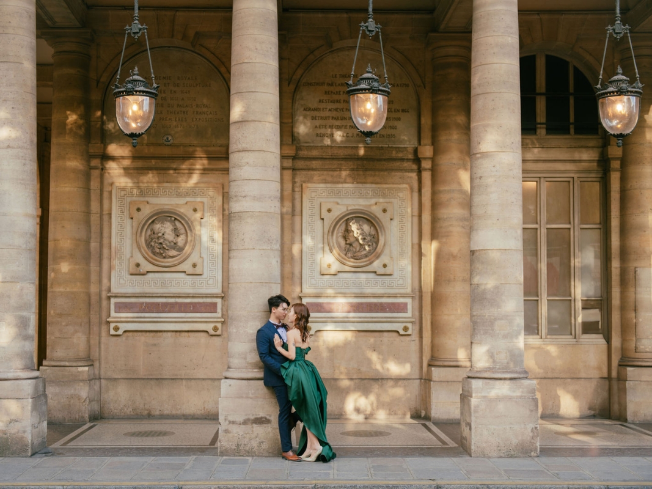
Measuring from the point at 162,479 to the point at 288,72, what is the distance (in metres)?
8.28

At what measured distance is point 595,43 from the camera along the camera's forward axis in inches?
608

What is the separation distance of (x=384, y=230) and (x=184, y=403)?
4.91 metres

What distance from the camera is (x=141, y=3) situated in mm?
14760

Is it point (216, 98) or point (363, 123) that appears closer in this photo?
point (363, 123)

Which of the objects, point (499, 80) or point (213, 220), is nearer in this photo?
point (499, 80)

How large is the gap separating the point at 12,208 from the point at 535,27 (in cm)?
998

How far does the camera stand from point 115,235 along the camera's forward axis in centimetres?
1482

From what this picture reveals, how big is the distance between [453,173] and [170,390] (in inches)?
259

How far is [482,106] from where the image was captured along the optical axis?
37.7 ft

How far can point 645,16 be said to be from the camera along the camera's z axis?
14.4 metres

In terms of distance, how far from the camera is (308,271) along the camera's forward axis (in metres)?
14.9

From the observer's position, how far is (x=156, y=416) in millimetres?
14655

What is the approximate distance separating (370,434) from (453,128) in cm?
580

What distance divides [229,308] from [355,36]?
21.5 feet

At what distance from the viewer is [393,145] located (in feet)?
49.8

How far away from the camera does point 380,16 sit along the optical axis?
49.9 ft

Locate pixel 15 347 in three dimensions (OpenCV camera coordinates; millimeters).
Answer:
(-4365, 1448, 11185)

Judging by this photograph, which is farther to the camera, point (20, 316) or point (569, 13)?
point (569, 13)

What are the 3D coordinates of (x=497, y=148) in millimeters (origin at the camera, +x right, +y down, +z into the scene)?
(2427, -1366, 11377)

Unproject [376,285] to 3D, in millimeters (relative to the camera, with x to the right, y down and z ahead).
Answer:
(948, 760, 14959)
